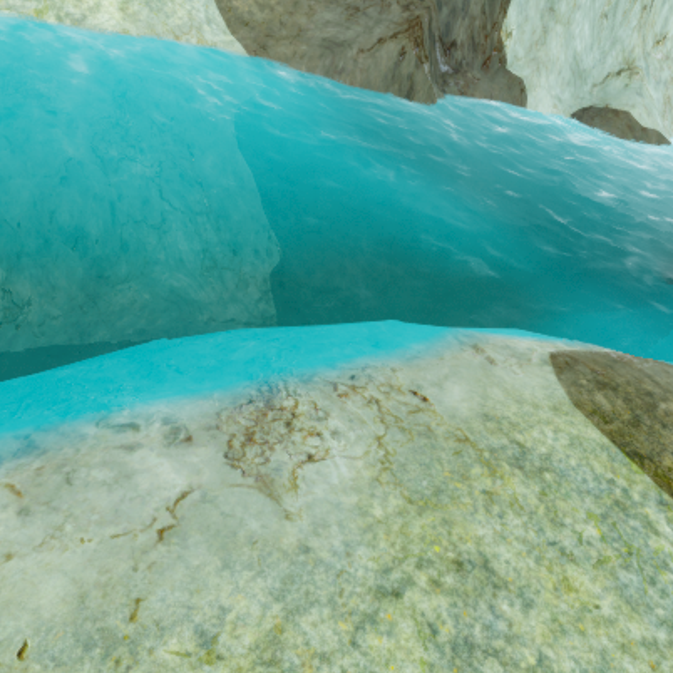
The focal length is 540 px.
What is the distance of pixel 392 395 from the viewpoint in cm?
644

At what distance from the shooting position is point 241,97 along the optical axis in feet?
51.7

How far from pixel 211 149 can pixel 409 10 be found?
7.95 m

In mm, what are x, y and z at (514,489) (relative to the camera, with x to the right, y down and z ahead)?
(1863, 1593, 5635)

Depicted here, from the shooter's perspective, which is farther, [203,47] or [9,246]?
[203,47]

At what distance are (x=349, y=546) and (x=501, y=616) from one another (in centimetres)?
140

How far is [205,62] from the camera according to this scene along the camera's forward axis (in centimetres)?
1525

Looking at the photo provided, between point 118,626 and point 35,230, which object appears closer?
point 118,626

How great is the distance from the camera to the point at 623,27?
2094cm

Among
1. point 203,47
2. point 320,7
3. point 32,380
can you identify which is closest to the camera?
point 32,380

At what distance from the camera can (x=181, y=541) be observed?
14.3 ft

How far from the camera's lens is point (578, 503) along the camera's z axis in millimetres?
5721

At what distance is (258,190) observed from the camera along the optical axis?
612 inches

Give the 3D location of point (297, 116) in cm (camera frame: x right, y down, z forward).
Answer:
(-121, -676, 1623)

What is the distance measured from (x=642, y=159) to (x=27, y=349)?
22.1 meters

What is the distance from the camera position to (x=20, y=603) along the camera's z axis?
377 cm

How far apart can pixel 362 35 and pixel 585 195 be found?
9.93m

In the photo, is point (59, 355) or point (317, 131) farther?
point (317, 131)

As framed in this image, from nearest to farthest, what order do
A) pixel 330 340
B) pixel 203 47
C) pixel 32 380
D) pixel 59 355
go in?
pixel 32 380
pixel 330 340
pixel 59 355
pixel 203 47

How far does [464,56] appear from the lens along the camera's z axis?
19.0 meters

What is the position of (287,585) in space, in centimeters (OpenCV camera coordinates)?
(-39, 197, 431)

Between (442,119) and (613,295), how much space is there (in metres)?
8.06

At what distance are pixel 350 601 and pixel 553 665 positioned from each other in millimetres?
1718
